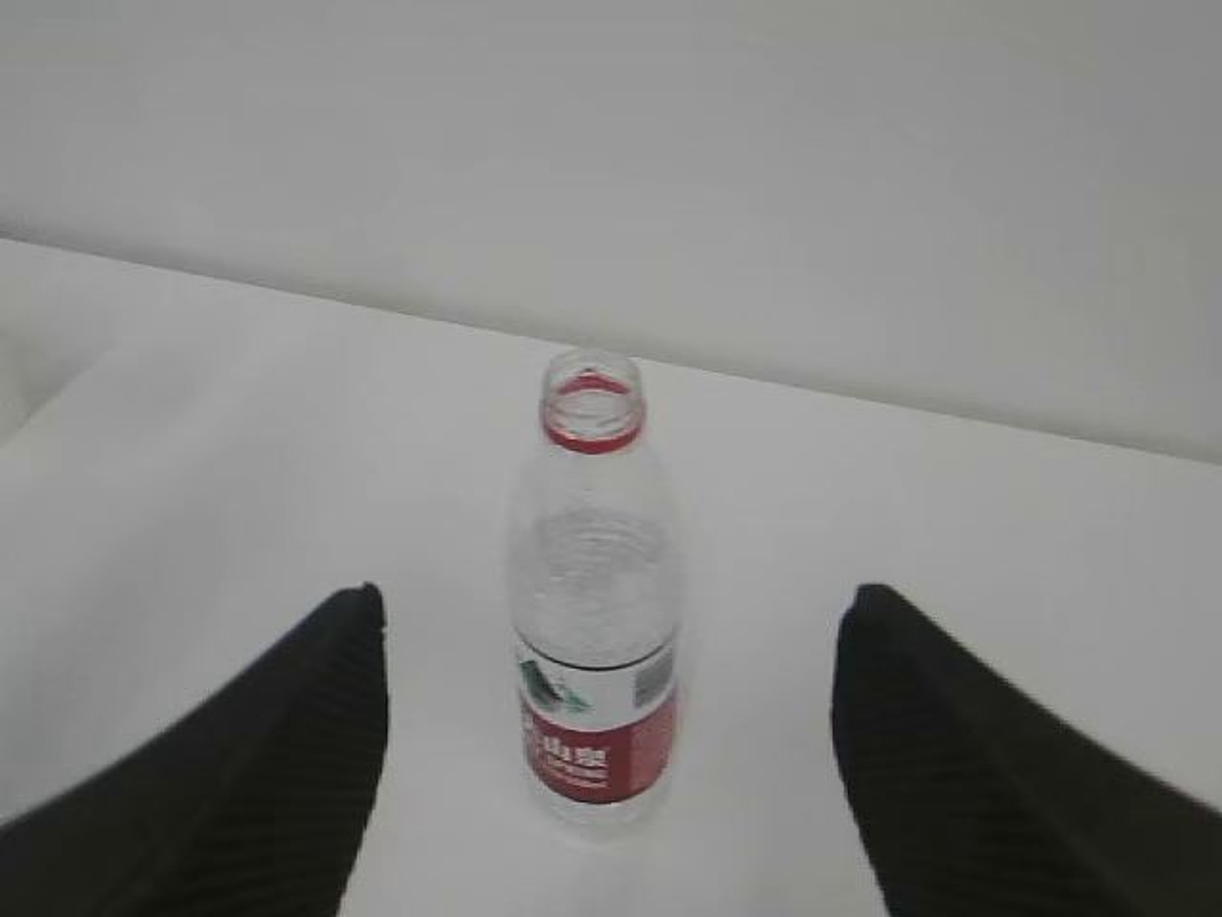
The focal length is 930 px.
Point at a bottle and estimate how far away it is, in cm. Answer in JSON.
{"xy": [596, 562], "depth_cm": 29.6}
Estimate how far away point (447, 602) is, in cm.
48.5
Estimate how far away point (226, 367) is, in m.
0.627
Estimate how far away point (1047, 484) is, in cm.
56.0
